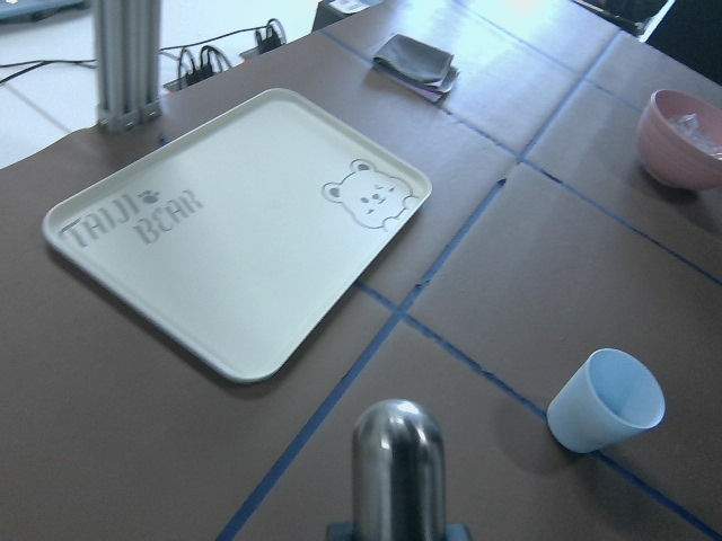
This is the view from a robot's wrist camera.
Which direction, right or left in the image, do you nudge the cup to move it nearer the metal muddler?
Left

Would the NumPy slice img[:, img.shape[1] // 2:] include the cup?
Yes

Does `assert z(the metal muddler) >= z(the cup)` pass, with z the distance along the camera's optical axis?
No

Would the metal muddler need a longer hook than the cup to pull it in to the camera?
No

